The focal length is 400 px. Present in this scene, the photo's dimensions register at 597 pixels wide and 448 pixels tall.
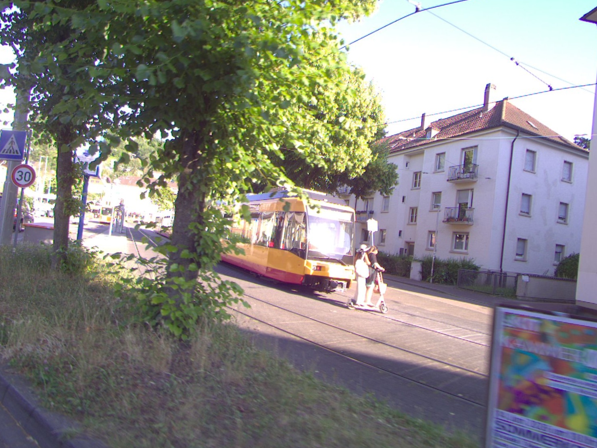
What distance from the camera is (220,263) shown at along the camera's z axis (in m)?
4.71

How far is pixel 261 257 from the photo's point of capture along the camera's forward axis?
14.6 metres

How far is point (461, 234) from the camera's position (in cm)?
2988

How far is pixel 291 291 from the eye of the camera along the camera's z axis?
13.1 meters

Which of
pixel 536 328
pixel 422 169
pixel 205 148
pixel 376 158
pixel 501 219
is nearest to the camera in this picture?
pixel 205 148

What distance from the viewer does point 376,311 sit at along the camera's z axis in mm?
11024

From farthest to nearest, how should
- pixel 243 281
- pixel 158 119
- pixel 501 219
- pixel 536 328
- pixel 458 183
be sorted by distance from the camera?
pixel 458 183 > pixel 501 219 > pixel 243 281 > pixel 536 328 > pixel 158 119

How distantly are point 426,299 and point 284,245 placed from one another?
5.82 meters

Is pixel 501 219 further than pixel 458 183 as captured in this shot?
No

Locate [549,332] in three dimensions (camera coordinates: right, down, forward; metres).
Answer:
(6.82, 2.84, 10.61)

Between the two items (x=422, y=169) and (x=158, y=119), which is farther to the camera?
(x=422, y=169)

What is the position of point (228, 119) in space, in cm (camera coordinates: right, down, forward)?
(-75, -108, 433)

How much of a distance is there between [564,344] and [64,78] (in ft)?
35.9

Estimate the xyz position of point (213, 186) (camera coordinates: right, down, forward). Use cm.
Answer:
(-101, -43, 480)

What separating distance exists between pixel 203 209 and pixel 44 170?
7590 centimetres

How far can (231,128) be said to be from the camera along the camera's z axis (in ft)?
16.1

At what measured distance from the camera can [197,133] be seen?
445 cm

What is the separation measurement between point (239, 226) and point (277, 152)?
1091mm

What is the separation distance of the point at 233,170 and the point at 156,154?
1.50 meters

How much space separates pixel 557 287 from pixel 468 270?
4.95 m

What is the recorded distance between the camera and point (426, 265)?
967 inches

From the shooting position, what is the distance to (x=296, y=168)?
23171 millimetres

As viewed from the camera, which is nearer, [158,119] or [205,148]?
[158,119]
